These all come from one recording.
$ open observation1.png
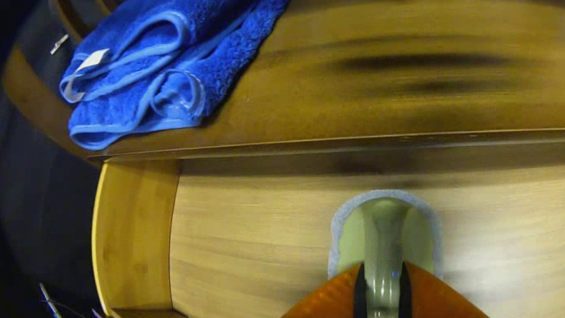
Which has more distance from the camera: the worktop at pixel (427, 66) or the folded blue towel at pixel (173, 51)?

the folded blue towel

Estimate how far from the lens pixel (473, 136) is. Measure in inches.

3.1 inches

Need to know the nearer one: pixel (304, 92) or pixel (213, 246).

pixel (304, 92)

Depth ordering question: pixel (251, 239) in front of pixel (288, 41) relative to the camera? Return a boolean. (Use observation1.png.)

false

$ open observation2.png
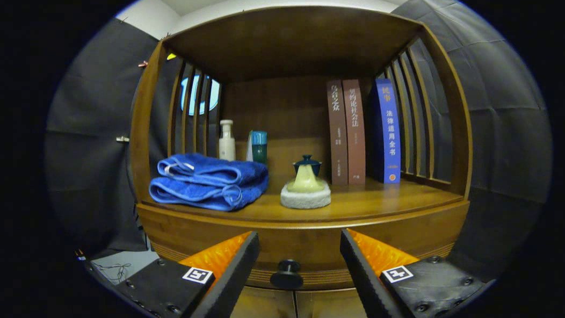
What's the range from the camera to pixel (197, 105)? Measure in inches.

16.2 inches

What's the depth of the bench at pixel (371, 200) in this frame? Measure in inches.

8.9 inches

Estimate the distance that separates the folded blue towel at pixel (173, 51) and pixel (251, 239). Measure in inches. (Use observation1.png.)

7.0 inches

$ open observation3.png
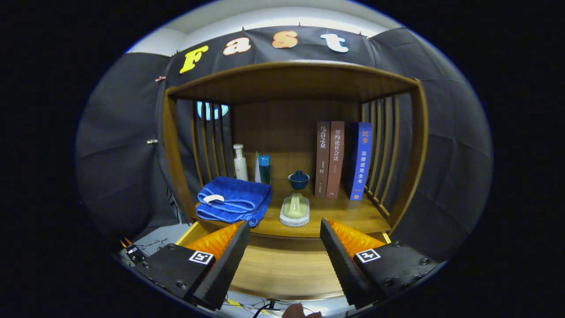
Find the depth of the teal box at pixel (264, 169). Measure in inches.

18.3 inches

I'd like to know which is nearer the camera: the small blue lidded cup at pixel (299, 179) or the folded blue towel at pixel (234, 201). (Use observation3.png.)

the folded blue towel

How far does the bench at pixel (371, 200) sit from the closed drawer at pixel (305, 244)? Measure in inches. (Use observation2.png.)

5.0 inches

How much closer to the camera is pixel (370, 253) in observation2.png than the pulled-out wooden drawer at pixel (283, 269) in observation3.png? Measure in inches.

7.0 inches

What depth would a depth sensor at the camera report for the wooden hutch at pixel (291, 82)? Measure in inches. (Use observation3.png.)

10.6 inches

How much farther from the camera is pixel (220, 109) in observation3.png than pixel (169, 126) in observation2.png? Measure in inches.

5.1 inches

